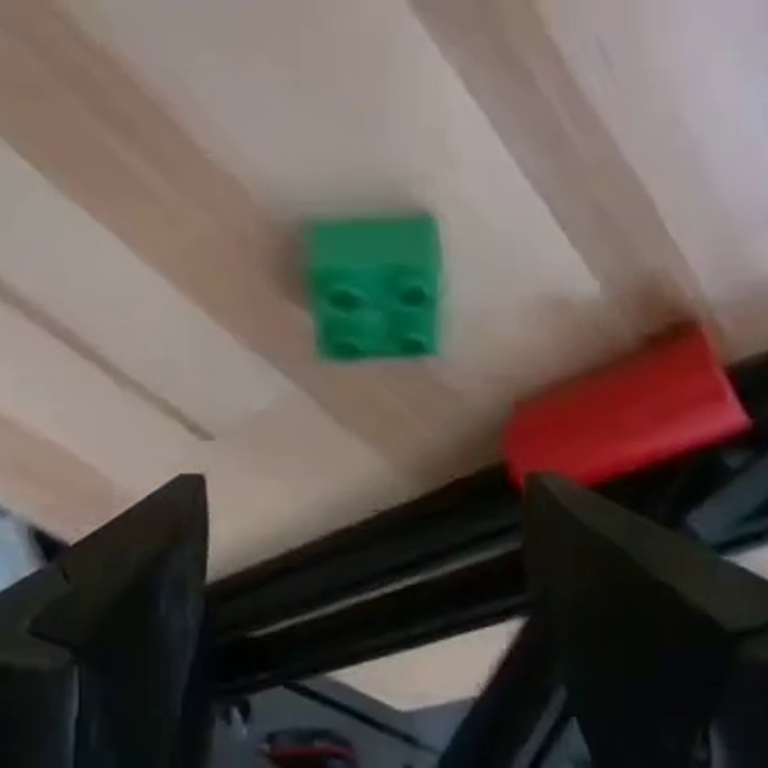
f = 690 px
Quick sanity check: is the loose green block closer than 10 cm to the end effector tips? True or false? true
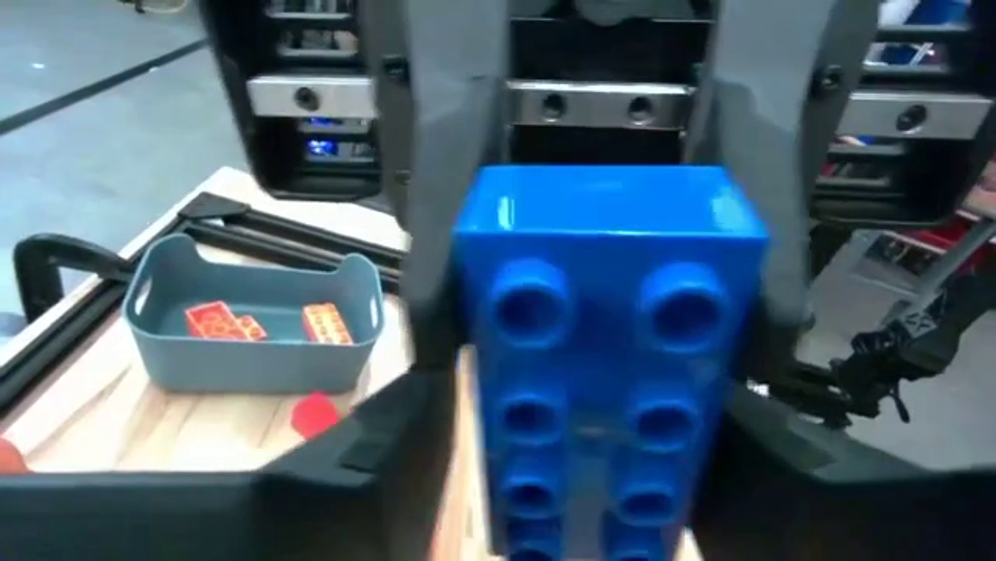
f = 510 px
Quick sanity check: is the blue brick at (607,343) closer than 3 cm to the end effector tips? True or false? false
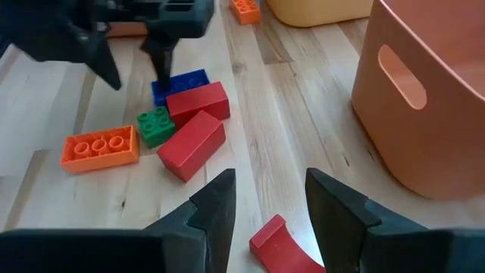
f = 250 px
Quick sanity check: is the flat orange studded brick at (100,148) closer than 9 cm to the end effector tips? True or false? false
